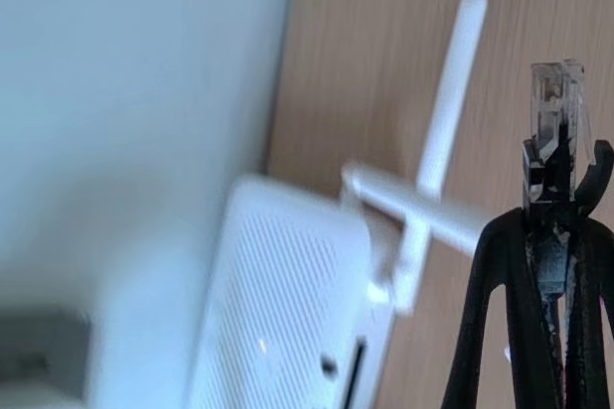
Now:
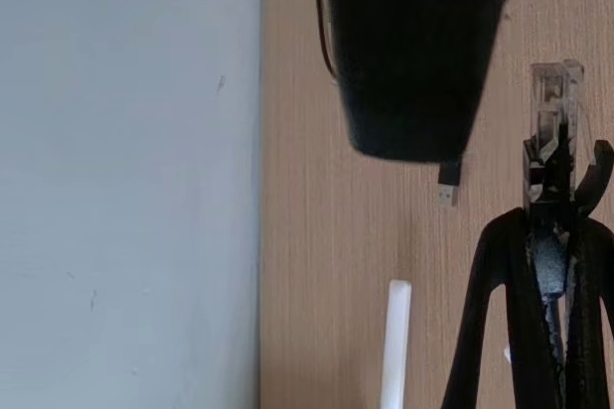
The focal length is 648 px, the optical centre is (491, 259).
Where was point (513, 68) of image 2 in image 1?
out of view
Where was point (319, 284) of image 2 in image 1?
[364, 11]
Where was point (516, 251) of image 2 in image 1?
on the gripper
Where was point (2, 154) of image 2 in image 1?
out of view
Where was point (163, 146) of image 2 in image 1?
out of view
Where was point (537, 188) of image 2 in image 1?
on the gripper
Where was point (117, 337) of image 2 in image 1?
[126, 11]
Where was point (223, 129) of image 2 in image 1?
out of view
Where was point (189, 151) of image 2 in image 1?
out of view
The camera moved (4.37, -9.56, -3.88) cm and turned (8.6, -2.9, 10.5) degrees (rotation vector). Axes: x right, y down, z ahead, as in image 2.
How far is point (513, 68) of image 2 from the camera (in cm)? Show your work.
Match in image 1: out of view, so can't triangulate
Depth ~ 37.3 cm
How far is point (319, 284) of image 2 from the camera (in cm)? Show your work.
Match in image 1: (364, 11)
Lens distortion: small
Without the rotation = (364, 11) rotated by (-8.6, 2.9, -10.5) degrees = (370, 141)
Disparity in y = 141 - 284 = -143 px
Pixels from centre = 141 - 259 = -118 px
Depth = (focal length * move down - pixels from centre * move ahead) / disparity = (648 * (-9.56) - (-118) * (-3.88)) / (-143) = (-6194.88 - 457.84) / (-143) = -6652.72 / (-143) = 46.5 cm
